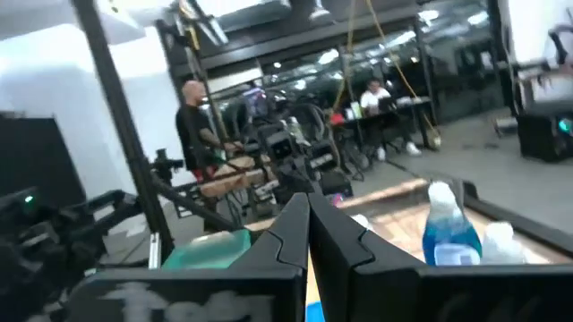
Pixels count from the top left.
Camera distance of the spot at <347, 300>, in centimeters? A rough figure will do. Roughly 6 cm from the viewpoint.
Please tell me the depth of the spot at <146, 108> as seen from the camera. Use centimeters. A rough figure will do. 374 cm.
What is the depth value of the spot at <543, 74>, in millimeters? Estimated at 2967 mm.
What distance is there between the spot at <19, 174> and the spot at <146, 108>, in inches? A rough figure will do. Close to 59 in.
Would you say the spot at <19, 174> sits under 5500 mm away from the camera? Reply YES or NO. YES
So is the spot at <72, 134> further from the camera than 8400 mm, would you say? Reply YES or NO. NO
